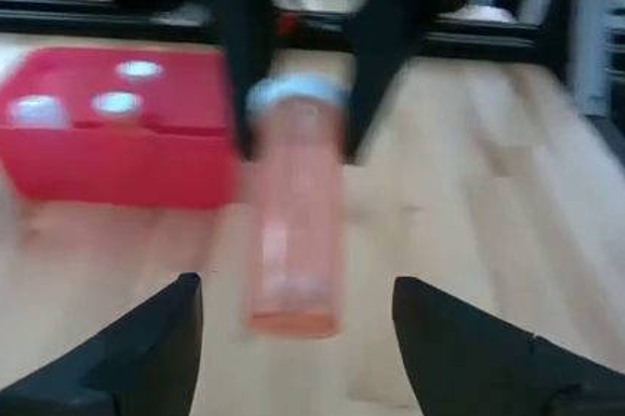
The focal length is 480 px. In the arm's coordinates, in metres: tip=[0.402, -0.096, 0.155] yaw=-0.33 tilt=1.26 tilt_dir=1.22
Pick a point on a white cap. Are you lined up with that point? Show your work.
White cap: at (301, 83)
Spot straight below the gripper: (301, 295)
Gap right in the picture ≈ -0.001 m
Gap up in the picture ≈ 0.038 m
Picture right, in the arm's axes = (cos(yaw), sin(yaw)) = (cos(-0.33), sin(-0.33)) = (0.946, -0.324)
Picture up, in the arm's axes = (-sin(yaw), cos(yaw)) = (0.324, 0.946)
Move = gap right × picture right + gap up × picture up = -0.001 × (0.946, -0.324) + 0.038 × (0.324, 0.946) = (0.011, 0.036) m
New position = tip + move = (0.402, -0.096) + (0.011, 0.036) = (0.413, -0.060) m
Length of the move = √(0.011² + 0.036²) = 0.038 m
Lined up (within 0.02 m)? 0.038 ≥ 0.02, so no
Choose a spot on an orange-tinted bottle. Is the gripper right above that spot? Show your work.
Orange-tinted bottle: at (293, 295)
Spot straight below the gripper: (301, 295)
Gap right in the picture ≈ -0.002 m
Gap up in the picture ≈ -0.006 m
Picture right, in the arm's axes = (cos(yaw), sin(yaw)) = (cos(-0.33), sin(-0.33)) = (0.946, -0.324)
Picture up, in the arm's axes = (-sin(yaw), cos(yaw)) = (0.324, 0.946)
Move = gap right × picture right + gap up × picture up = -0.002 × (0.946, -0.324) + (-0.006) × (0.324, 0.946) = (-0.004, -0.005) m
New position = tip + move = (0.402, -0.096) + (-0.004, -0.005) = (0.398, -0.101) m
Length of the move = √((-0.004)² + (-0.005)²) = 0.006 m
Lined up (within 0.02 m)? 0.006 < 0.02, so yes
